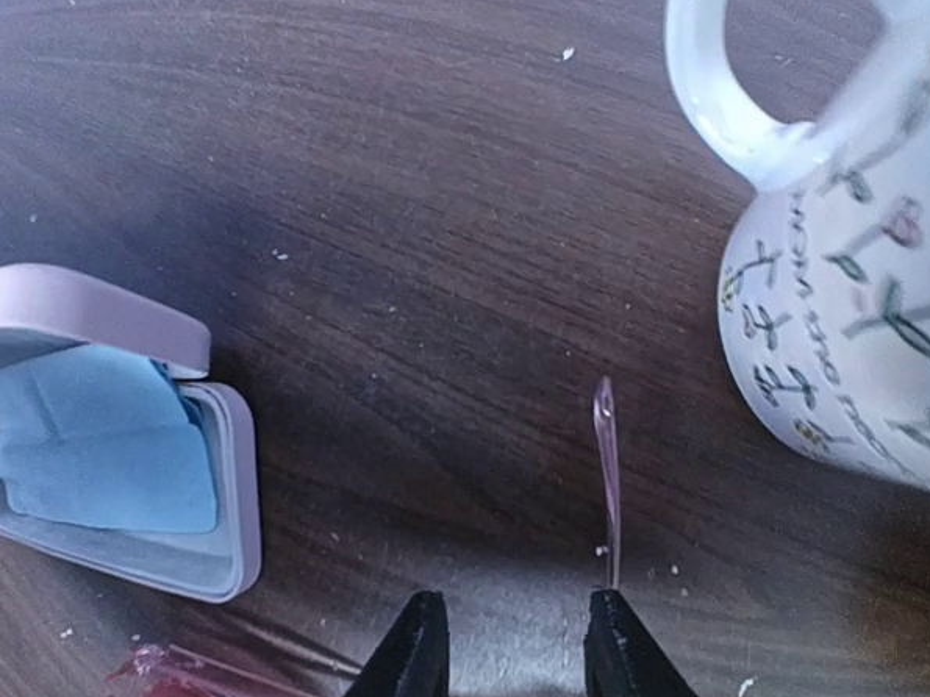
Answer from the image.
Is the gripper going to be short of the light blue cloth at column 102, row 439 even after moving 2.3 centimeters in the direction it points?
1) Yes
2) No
1
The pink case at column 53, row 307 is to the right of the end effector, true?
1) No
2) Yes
1
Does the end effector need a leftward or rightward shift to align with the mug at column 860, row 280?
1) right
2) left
1
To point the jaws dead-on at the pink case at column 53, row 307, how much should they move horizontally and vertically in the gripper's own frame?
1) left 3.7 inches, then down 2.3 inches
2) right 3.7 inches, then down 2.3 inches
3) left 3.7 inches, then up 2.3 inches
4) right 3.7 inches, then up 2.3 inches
3
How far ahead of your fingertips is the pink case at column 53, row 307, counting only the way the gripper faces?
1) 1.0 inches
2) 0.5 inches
2
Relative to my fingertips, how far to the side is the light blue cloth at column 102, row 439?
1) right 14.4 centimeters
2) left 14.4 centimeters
2
